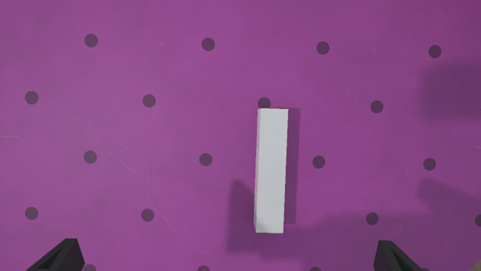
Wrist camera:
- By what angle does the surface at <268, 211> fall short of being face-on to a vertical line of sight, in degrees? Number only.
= 0
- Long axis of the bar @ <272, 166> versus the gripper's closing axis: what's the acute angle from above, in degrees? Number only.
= 88
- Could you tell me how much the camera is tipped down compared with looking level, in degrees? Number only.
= 87
